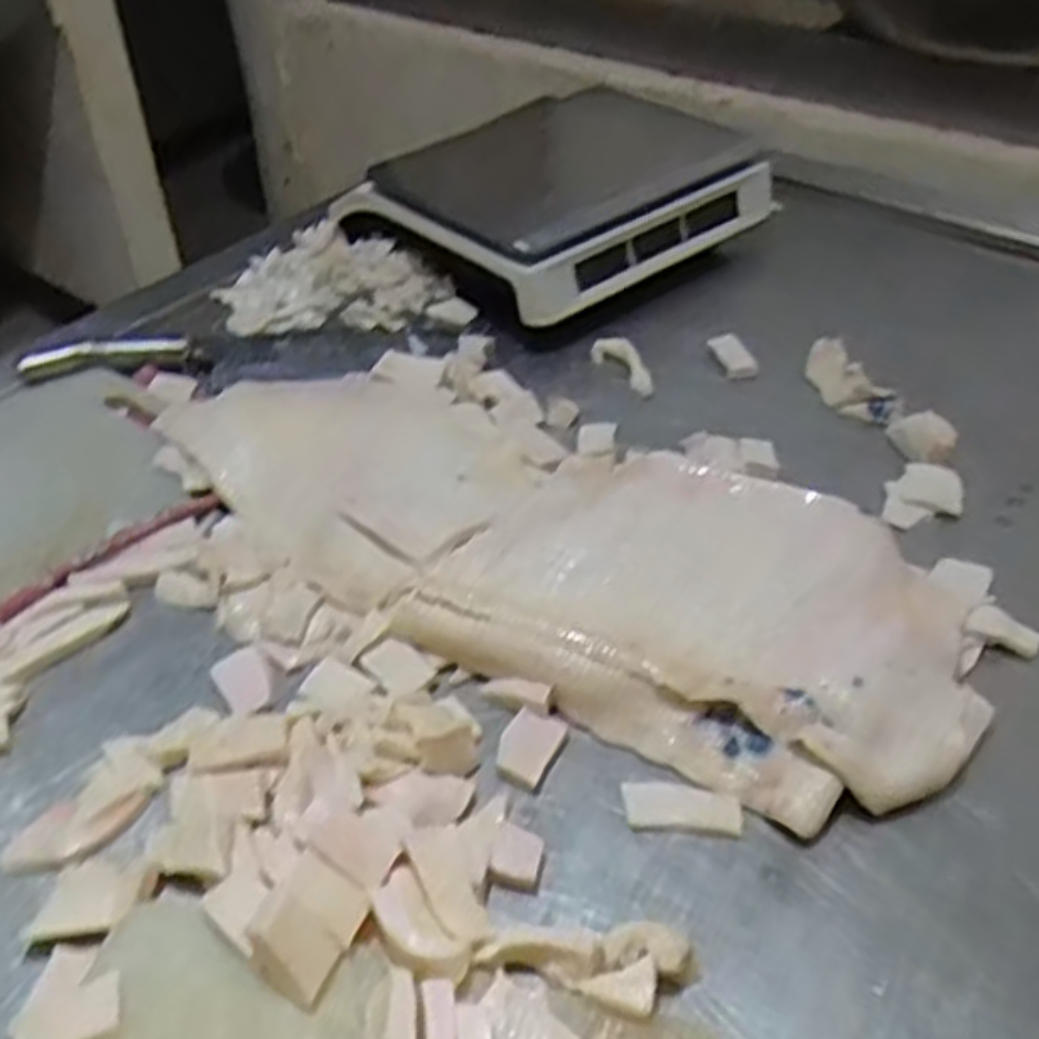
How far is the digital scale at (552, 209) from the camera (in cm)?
106.6
